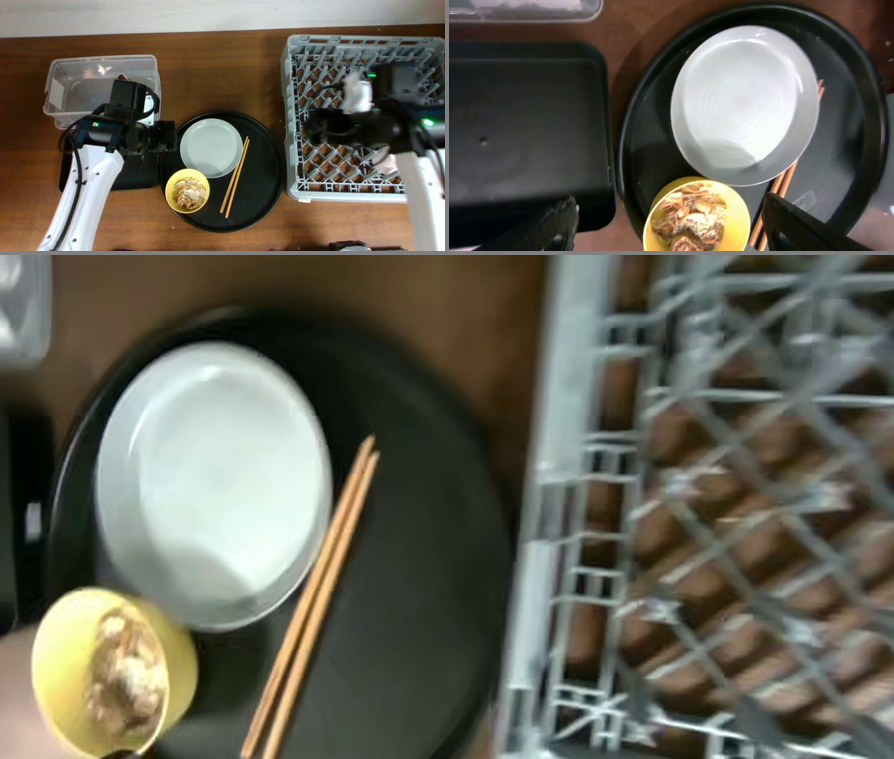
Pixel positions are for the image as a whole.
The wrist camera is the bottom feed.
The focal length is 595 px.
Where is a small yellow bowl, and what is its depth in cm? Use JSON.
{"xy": [55, 670], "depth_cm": 43.3}
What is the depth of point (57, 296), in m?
0.46
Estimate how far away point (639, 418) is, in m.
0.31
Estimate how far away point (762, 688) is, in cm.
30.3
